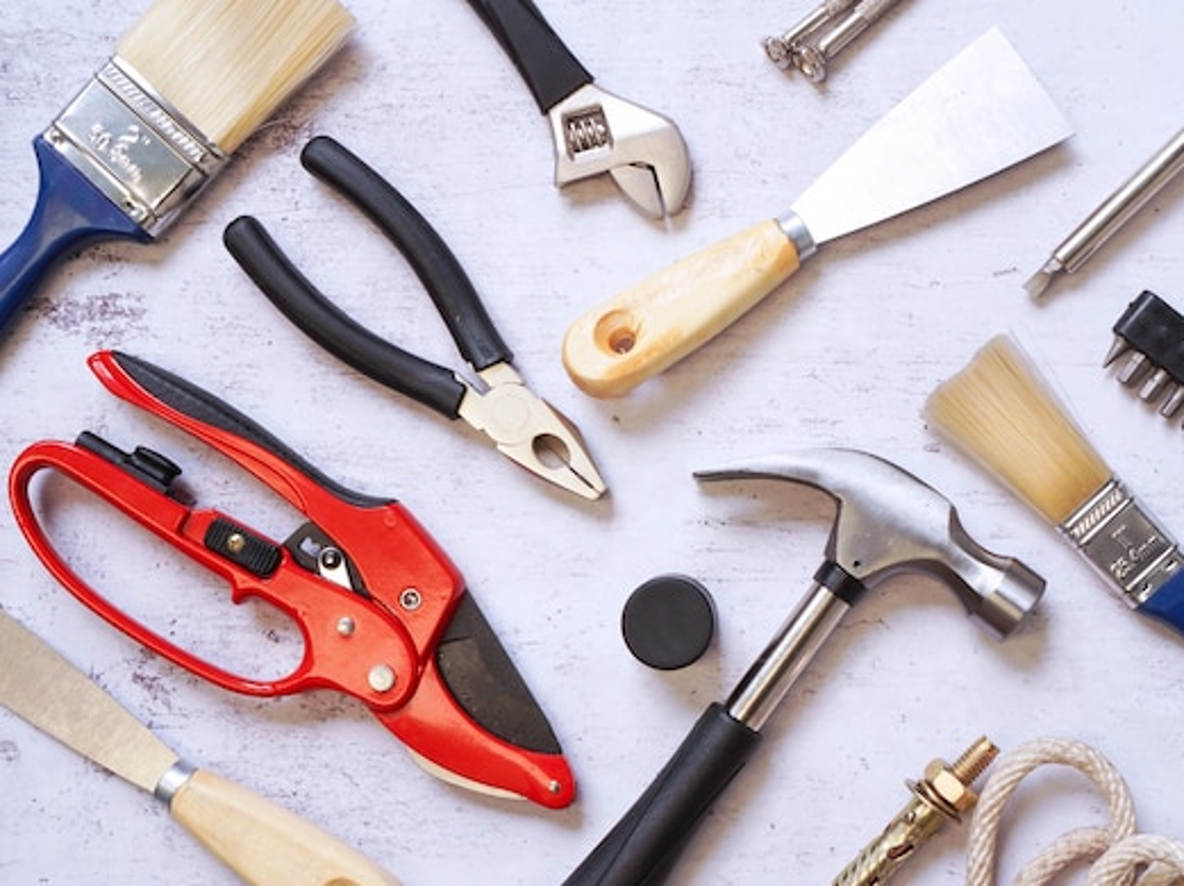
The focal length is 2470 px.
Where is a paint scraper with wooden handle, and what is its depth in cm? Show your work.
Pixel: (837, 203)
Edges: (569, 375), (1032, 80)
Size in pixels = √((1032 - 569)² + (375 - 80)²) = 549 px
True size ≈ 18.9 cm
Depth = focal length × true size / size in pixels = 2470 × 18.9 / 549 = 85.0 cm
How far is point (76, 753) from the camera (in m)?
0.856
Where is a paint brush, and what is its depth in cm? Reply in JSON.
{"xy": [1153, 578], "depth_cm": 82.8}
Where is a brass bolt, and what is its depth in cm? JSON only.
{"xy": [910, 828], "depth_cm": 82.1}
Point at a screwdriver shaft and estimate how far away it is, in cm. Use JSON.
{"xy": [1132, 194], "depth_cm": 83.9}
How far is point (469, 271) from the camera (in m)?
0.866
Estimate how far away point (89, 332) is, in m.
0.872
